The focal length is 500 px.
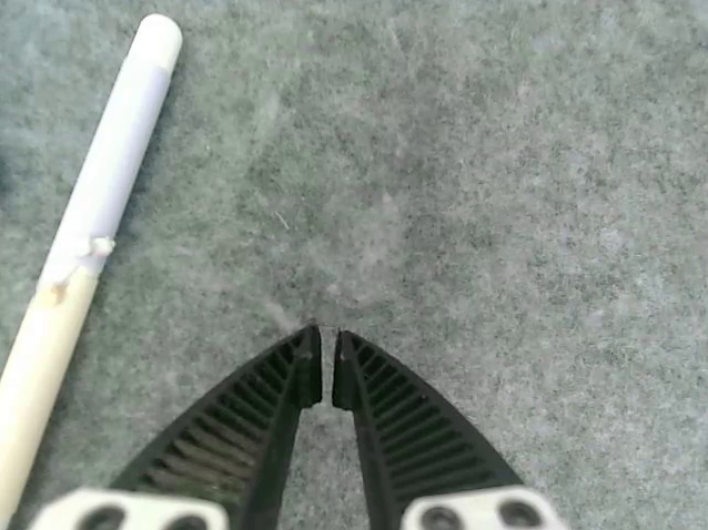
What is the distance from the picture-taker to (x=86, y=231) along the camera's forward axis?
0.403ft

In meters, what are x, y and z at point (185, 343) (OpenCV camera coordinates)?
(-0.045, 0.021, 0.135)

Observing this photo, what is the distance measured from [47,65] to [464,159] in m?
0.123

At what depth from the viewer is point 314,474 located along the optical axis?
14.0 cm

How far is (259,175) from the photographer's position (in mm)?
145

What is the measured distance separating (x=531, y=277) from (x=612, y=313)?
0.112 feet

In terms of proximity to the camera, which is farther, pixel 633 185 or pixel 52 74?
pixel 633 185

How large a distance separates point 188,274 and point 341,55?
0.082 m

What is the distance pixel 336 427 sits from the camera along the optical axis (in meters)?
0.143

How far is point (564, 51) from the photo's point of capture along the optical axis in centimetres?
18.1

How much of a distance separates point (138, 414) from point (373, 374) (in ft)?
0.208

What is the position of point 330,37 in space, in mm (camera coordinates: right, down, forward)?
(-7, -71, 157)

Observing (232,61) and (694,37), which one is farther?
(694,37)

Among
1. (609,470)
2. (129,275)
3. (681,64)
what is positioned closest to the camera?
(129,275)

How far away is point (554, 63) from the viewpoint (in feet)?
0.587

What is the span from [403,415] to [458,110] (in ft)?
0.356

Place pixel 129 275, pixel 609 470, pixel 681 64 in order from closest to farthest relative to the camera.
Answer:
pixel 129 275 → pixel 609 470 → pixel 681 64

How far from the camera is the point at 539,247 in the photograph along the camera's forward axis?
16.9 centimetres

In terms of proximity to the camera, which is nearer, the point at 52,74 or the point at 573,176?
the point at 52,74

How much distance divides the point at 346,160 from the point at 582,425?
116 millimetres

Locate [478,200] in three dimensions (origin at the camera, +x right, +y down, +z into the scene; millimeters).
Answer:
(41, -21, 164)

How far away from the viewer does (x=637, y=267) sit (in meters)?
0.179

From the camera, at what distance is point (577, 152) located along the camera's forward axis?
6.98 inches
